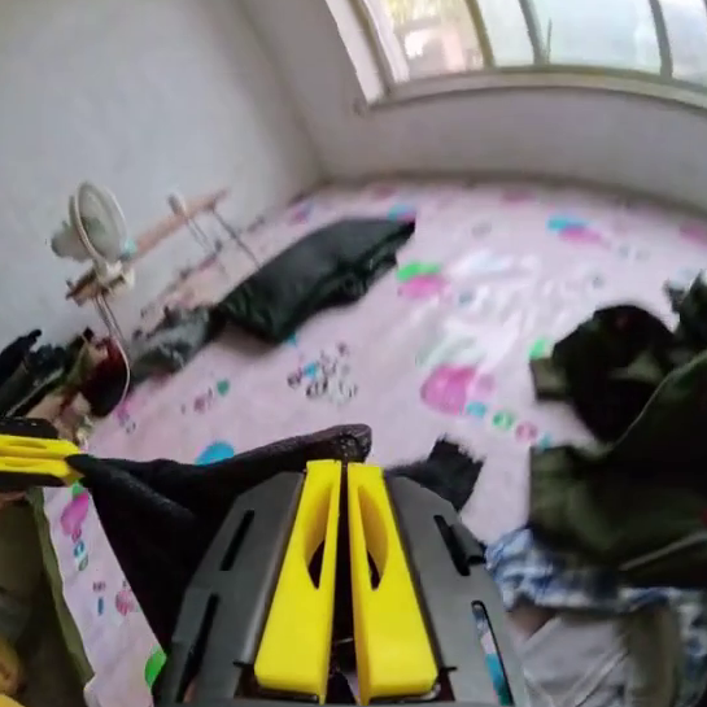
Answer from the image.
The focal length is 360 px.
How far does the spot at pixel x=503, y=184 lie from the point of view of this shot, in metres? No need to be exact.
1.60m
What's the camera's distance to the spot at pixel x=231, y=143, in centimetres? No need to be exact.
202cm
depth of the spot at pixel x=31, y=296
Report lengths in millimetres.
1421mm
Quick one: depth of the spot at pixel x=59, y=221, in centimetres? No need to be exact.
143cm
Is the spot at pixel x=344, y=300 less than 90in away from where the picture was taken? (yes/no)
yes
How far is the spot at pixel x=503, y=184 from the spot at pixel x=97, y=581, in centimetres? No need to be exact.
211cm
